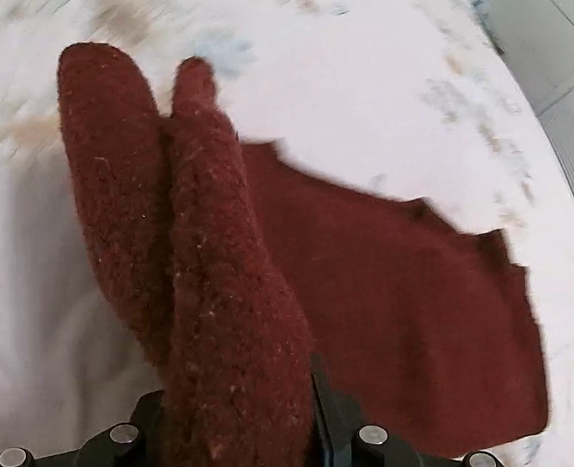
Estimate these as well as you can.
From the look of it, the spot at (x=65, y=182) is 8.9 in from the camera.
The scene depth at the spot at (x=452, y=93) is 22.1 in.
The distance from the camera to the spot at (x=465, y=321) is 12.9 in.
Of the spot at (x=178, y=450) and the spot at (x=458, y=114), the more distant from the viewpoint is the spot at (x=458, y=114).
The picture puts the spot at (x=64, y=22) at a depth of 11.0 in.
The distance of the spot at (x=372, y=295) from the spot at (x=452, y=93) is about 17.7 in.
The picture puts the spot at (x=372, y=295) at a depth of 11.3 in.
